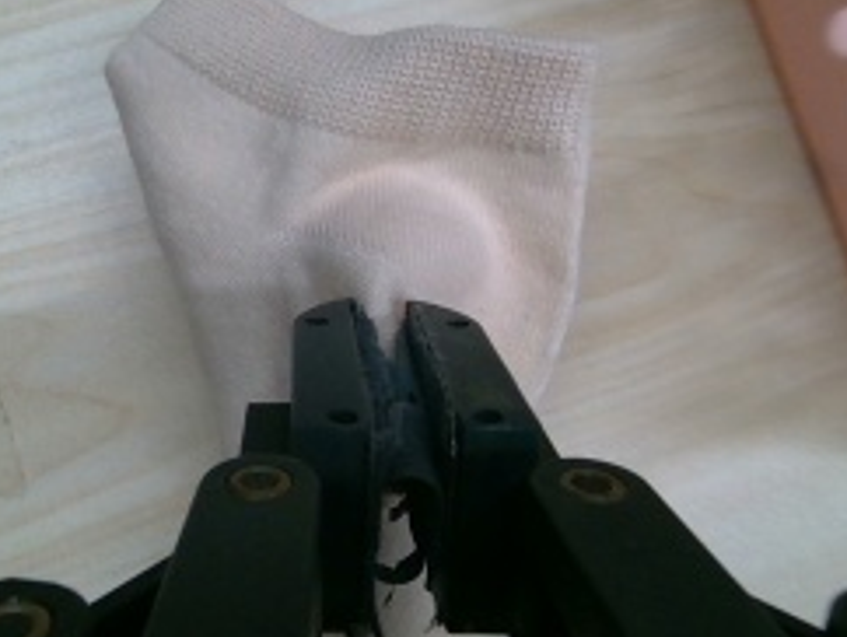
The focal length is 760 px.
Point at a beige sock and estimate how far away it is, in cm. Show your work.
Position in the image: (362, 162)
Endpoints: (148, 200), (577, 234)
Size in the image = √((577 − 148)² + (234 − 200)²) = 430 px
True size ≈ 8.0 cm
Depth = focal length × true size / size in the image = 760 × 8.0 / 430 = 14.1 cm
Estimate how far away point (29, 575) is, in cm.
14.8
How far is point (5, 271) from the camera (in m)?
0.152
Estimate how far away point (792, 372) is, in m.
0.160
